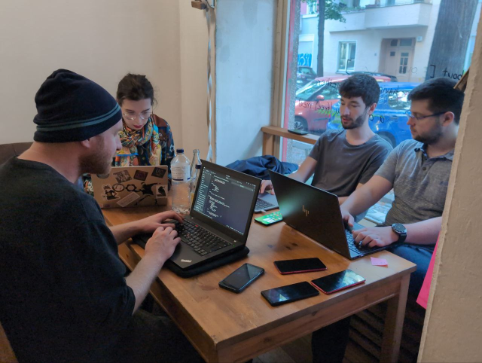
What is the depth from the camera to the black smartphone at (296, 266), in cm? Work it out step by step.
Opposite edges: (276, 268), (324, 263)
True size across the view ≈ 14.9 cm
Size in the image = √((324 − 276)² + (268 − 263)²) = 48 px
Focal length ≈ 370 px
Depth = focal length × true size / size in the image = 370 × 14.9 / 48 = 114.9 cm
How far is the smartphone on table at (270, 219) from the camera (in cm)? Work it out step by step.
Opposite edges: (255, 221), (280, 213)
True size across the view ≈ 11.1 cm
Size in the image = √((280 − 255)² + (221 − 213)²) = 26 px
Depth = focal length × true size / size in the image = 370 × 11.1 / 26 = 158.0 cm
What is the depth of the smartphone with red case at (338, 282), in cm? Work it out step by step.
Opposite edges: (316, 288), (360, 275)
True size across the view ≈ 13.3 cm
Size in the image = √((360 − 316)² + (288 − 275)²) = 46 px
Depth = focal length × true size / size in the image = 370 × 13.3 / 46 = 107.0 cm
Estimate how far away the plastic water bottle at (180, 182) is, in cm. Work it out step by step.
Opposite edges: (180, 148), (181, 214)
True size across the view ≈ 30.5 cm
Size in the image = √((181 − 180)² + (214 − 148)²) = 66 px
Depth = focal length × true size / size in the image = 370 × 30.5 / 66 = 171.0 cm
